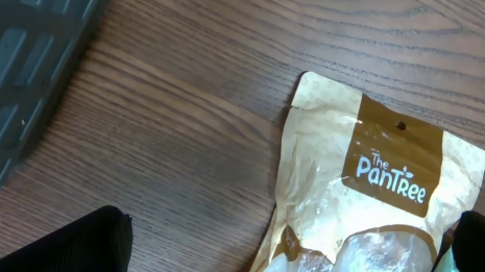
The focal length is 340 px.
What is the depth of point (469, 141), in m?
0.252
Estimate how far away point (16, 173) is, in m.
0.223
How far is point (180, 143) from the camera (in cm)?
23.2
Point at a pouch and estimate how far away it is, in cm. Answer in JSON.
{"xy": [370, 191], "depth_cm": 21.3}
